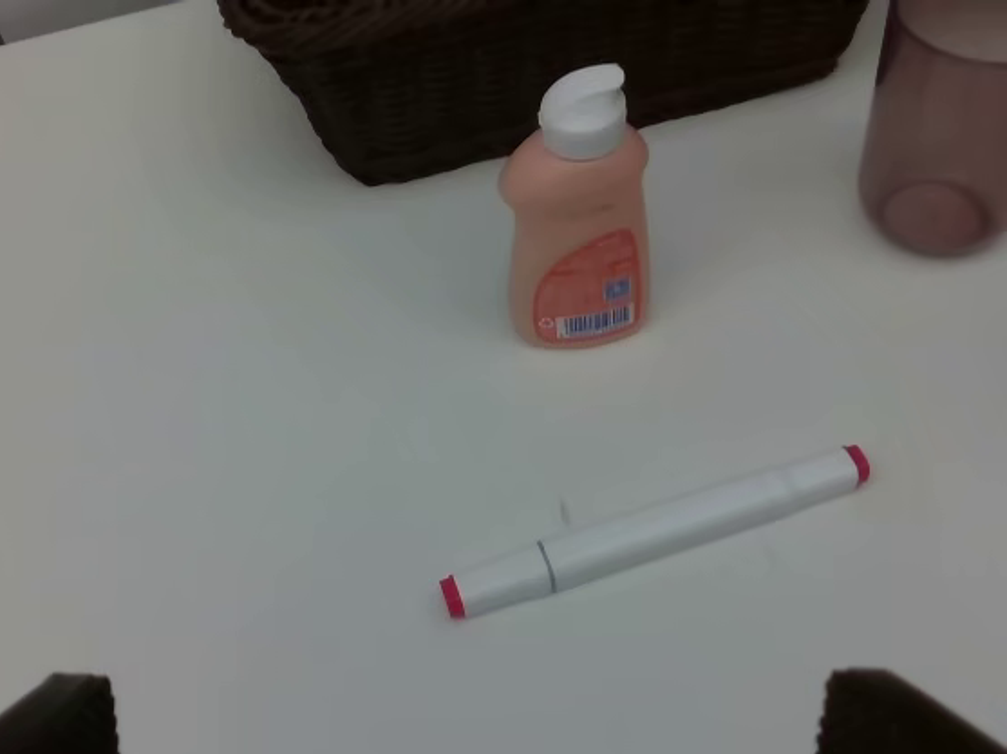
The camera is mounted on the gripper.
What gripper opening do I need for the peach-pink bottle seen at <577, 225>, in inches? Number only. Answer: 1.9
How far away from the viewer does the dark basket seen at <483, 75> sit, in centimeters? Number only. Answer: 46.4
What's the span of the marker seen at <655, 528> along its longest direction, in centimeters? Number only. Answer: 15.7
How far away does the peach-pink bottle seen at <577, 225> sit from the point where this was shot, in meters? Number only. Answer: 0.392
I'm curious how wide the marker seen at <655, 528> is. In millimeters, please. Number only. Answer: 17
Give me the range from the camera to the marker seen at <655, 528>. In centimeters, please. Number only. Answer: 38.3
